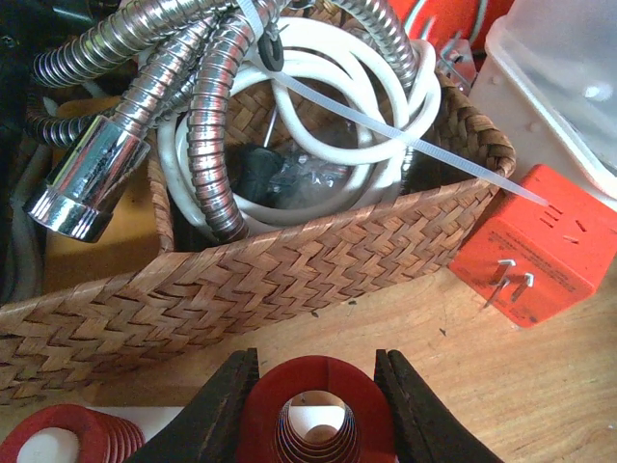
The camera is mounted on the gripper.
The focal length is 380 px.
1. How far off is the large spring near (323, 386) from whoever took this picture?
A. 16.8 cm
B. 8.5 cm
B
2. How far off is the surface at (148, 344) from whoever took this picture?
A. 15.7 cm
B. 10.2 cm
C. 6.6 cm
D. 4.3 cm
A
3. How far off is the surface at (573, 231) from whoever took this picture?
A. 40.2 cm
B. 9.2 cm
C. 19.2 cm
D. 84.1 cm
C
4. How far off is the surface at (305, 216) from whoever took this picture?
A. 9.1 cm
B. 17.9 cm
B
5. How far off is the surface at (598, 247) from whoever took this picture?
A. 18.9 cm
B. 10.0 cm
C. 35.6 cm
A
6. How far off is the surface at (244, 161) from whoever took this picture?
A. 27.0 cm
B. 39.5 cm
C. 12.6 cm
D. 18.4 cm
D
